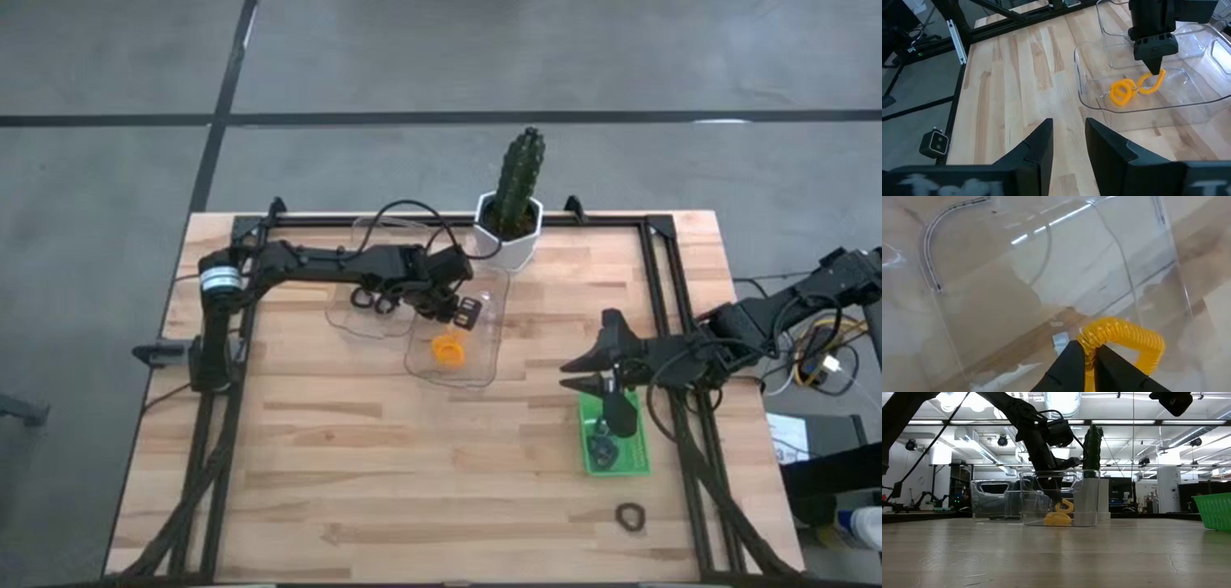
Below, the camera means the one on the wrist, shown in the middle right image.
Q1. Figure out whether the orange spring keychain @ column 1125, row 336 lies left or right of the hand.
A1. right

